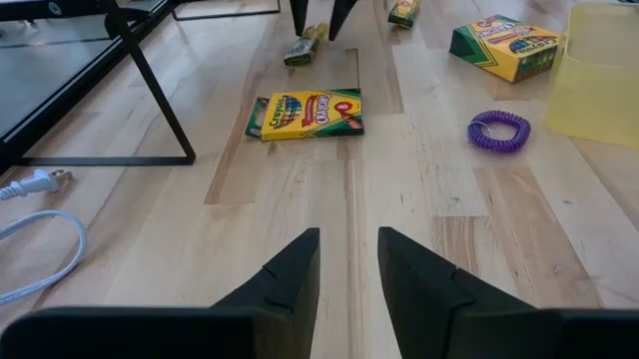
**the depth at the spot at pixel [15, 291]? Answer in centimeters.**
21.9

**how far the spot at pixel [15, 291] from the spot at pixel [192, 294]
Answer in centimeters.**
12.5

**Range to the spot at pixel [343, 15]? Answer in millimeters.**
406

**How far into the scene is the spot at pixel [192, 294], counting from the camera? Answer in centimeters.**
21.0

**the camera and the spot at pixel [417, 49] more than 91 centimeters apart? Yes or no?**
no

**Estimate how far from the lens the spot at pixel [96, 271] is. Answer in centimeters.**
23.1

